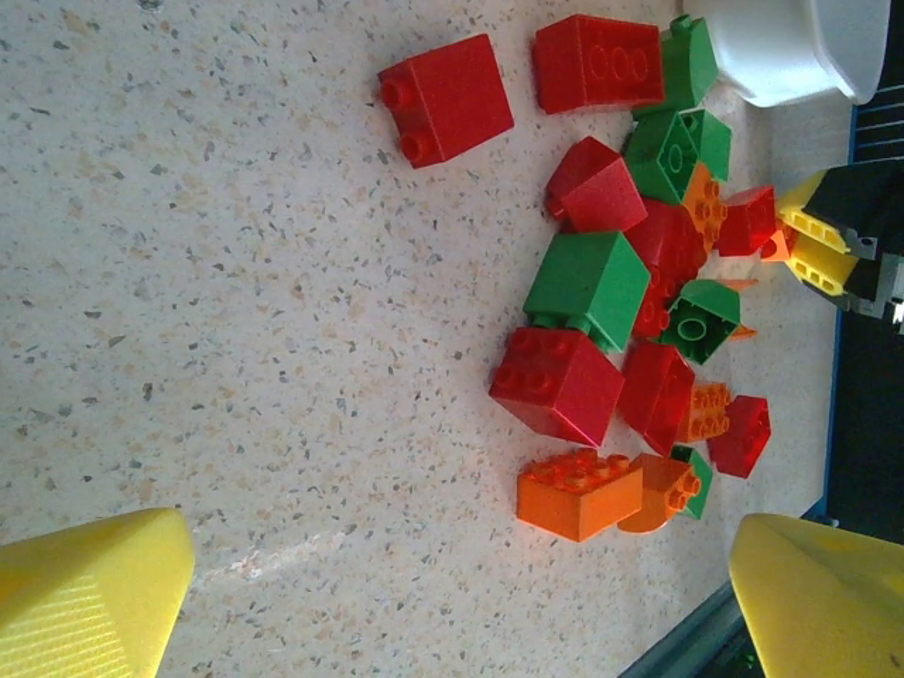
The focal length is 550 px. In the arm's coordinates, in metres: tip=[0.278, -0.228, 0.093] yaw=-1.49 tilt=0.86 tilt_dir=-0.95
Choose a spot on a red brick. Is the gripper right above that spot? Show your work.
Red brick: at (558, 382)
Going straight down, the gripper lands at: (251, 447)
Offset right in the image ≈ 0.099 m
Offset up in the image ≈ 0.011 m
Image right, in the arm's axes = (cos(yaw), sin(yaw)) = (cos(-1.49), sin(-1.49)) = (0.081, -0.997)
Image up, in the arm's axes = (-sin(yaw), cos(yaw)) = (0.997, 0.081)
Move = offset right × image right + offset up × image up = 0.099 × (0.081, -0.997) + 0.011 × (0.997, 0.081) = (0.019, -0.098) m
Target = tip + move = (0.278, -0.228) + (0.019, -0.098) = (0.297, -0.326) m
Length of the move = √(0.019² + (-0.098)²) = 0.100 m
Lined up (within 0.02 m)? 0.100 ≥ 0.02, so no
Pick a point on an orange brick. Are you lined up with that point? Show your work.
Orange brick: at (581, 492)
Going straight down, the gripper lands at: (251, 447)
Offset right in the image ≈ 0.117 m
Offset up in the image ≈ -0.034 m
Image right, in the arm's axes = (cos(yaw), sin(yaw)) = (cos(-1.49), sin(-1.49)) = (0.081, -0.997)
Image up, in the arm's axes = (-sin(yaw), cos(yaw)) = (0.997, 0.081)
Move = offset right × image right + offset up × image up = 0.117 × (0.081, -0.997) + (-0.034) × (0.997, 0.081) = (-0.024, -0.119) m
Target = tip + move = (0.278, -0.228) + (-0.024, -0.119) = (0.254, -0.347) m
Length of the move = √((-0.024)² + (-0.119)²) = 0.121 m
Lined up (within 0.02 m)? 0.121 ≥ 0.02, so no
